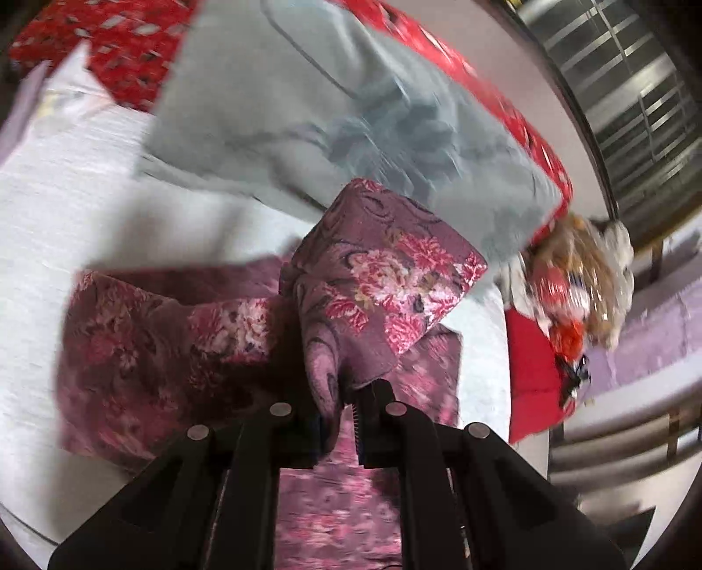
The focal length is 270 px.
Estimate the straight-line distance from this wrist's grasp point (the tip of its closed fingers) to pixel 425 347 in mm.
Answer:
257

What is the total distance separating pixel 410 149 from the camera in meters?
0.278

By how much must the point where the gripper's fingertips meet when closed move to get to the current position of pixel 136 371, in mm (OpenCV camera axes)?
(-163, 33, 31)

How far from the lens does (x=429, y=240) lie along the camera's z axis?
111 mm

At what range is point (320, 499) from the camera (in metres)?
0.210

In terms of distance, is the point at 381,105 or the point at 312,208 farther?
the point at 312,208

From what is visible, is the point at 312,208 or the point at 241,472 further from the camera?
the point at 312,208

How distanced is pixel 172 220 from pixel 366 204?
0.239 meters

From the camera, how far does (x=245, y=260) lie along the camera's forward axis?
0.278 metres

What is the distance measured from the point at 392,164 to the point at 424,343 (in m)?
0.238

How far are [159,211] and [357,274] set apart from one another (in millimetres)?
262

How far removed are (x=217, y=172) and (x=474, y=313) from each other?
1.621ft

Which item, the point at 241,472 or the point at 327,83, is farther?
the point at 327,83

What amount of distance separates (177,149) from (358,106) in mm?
206

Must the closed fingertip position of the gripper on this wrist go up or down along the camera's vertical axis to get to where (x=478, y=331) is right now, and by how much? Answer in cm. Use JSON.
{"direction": "down", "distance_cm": 5.2}

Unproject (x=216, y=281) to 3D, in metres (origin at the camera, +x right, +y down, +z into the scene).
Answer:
(-0.116, -0.005, 0.233)

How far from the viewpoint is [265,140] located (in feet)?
0.789

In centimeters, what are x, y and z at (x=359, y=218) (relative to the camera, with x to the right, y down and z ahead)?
(0.8, -3.0, 11.5)

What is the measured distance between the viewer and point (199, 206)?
0.273 meters

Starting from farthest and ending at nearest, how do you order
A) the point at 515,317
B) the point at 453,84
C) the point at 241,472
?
the point at 515,317 → the point at 453,84 → the point at 241,472

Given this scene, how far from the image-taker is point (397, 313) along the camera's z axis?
10.0cm

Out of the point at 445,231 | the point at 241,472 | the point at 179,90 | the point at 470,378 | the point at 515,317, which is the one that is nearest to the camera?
the point at 241,472

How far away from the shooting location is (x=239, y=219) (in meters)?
0.294

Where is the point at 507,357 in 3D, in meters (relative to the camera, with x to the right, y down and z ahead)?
(0.367, 0.157, 0.502)

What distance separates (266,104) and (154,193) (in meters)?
0.162

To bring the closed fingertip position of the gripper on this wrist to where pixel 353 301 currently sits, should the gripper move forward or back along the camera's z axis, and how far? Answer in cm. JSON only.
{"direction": "back", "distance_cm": 3.2}

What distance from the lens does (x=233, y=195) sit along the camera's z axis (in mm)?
302
